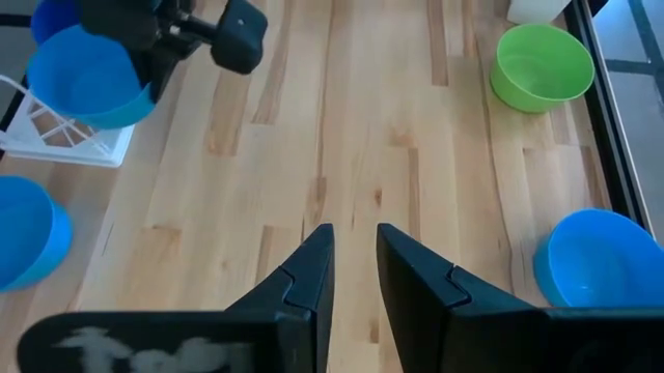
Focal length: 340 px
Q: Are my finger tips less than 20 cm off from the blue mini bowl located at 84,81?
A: no
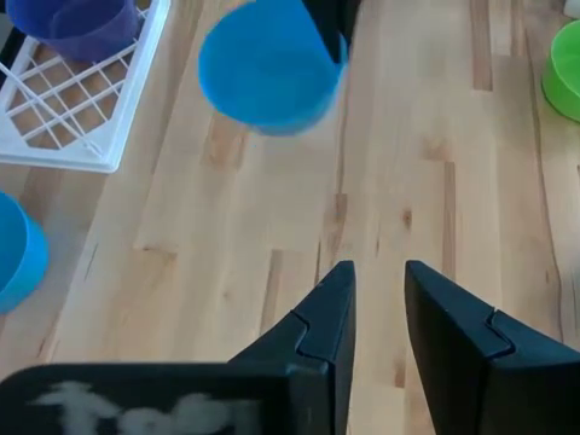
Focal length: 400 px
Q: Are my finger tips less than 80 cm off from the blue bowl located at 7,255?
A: yes
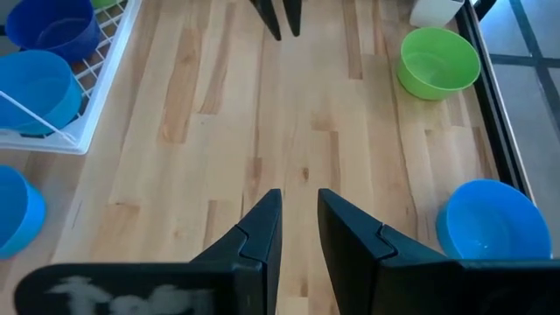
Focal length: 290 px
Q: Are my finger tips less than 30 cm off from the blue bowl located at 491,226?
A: no
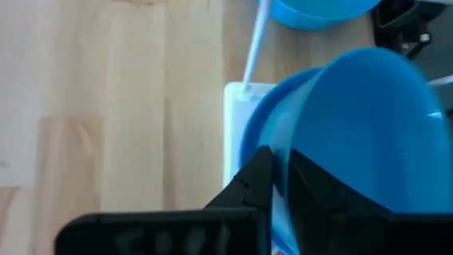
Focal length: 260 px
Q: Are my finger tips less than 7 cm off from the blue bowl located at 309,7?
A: no
